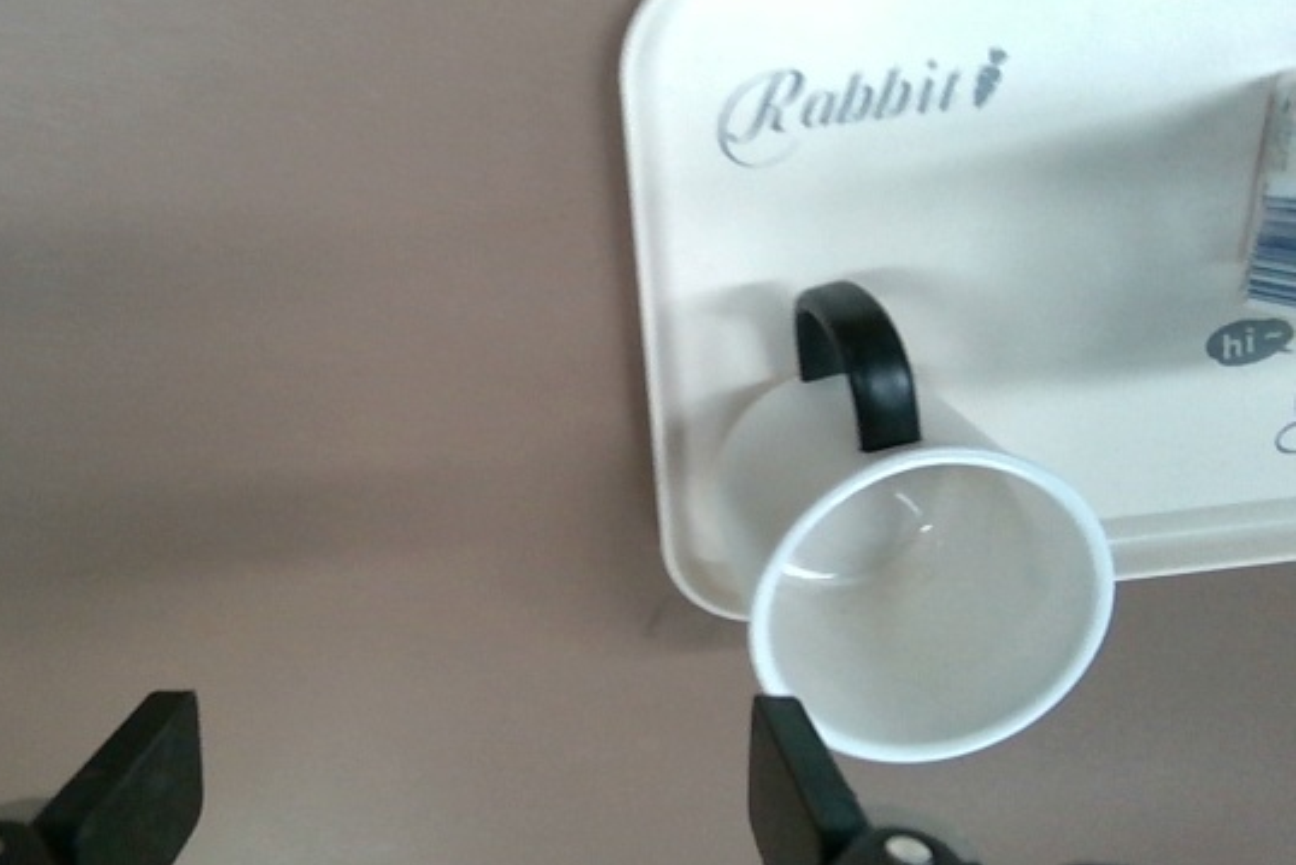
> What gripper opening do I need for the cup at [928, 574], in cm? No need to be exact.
about 12 cm
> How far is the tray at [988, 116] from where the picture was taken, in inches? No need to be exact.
about 11 in
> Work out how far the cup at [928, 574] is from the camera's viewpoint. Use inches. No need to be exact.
about 13 in
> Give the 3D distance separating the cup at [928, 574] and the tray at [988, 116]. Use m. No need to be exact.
about 0.15 m
